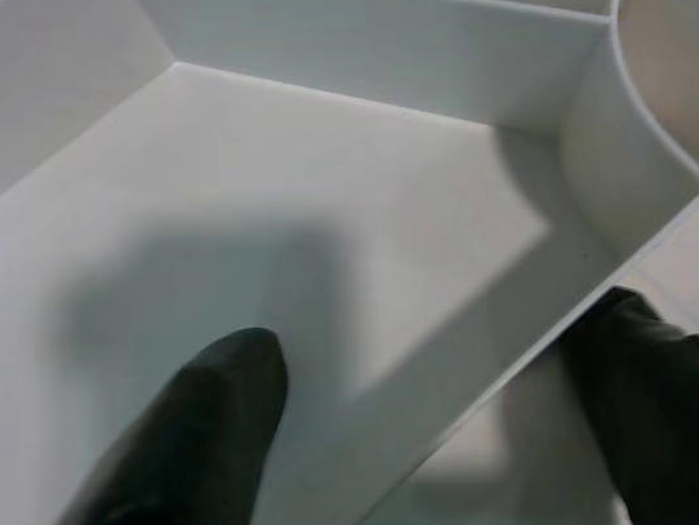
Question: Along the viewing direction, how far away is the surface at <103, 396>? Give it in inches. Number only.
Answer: 4.4

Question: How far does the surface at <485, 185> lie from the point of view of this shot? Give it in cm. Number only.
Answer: 12.1

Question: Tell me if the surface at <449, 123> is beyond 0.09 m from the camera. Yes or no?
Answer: yes

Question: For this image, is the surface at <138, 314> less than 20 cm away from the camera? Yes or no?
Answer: yes

